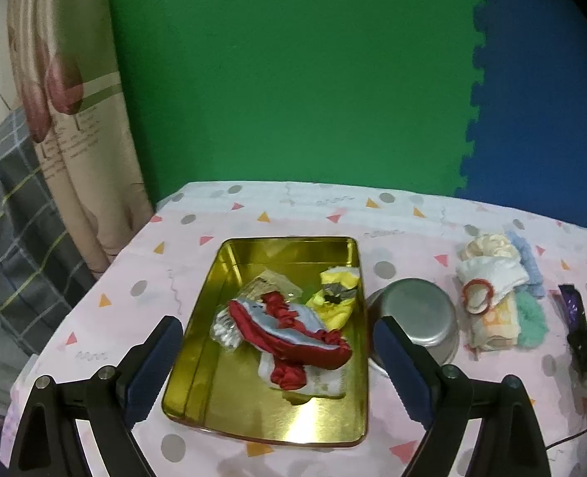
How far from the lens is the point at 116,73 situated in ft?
1.253

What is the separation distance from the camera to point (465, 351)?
22.1 centimetres

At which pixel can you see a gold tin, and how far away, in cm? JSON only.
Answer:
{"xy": [205, 339], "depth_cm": 26.0}

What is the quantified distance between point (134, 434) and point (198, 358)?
122 millimetres

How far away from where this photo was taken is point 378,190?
0.478 metres

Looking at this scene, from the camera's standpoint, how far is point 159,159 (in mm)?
600

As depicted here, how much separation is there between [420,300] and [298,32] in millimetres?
452

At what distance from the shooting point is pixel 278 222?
1.415 ft

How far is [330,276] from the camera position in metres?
0.283

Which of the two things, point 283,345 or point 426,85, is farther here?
point 426,85

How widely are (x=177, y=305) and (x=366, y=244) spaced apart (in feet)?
0.925

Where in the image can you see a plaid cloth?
[9, 231]

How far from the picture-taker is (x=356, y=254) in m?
0.296

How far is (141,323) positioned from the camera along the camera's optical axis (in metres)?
0.287

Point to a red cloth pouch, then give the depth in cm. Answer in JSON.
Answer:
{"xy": [292, 335], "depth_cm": 17.2}

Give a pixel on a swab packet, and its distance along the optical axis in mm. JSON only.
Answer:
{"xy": [225, 331], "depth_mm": 240}

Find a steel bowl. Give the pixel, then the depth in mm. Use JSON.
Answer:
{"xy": [416, 322], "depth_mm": 222}

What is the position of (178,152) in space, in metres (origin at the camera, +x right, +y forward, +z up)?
(-0.286, 0.571, 0.219)

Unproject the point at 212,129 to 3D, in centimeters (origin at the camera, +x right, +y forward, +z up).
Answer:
(-17.7, 51.1, 24.4)

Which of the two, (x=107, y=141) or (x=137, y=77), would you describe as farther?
(x=137, y=77)

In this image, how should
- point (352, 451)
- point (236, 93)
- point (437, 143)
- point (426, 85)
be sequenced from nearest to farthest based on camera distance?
point (352, 451) < point (426, 85) < point (437, 143) < point (236, 93)

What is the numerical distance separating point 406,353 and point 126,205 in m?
0.643
